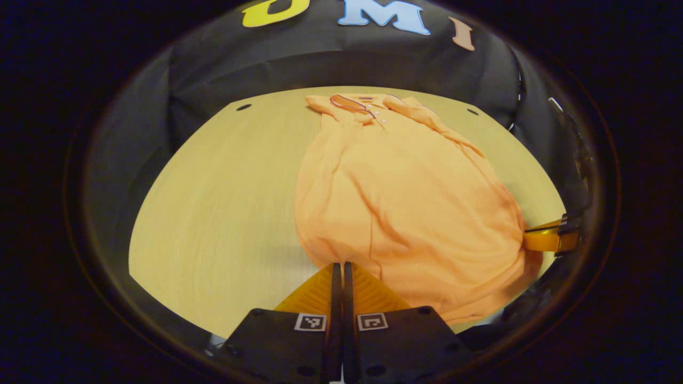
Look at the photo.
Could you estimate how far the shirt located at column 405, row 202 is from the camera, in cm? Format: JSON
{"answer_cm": 19}
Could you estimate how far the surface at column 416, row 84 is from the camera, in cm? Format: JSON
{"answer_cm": 54}
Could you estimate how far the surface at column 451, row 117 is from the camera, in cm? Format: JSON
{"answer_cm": 40}
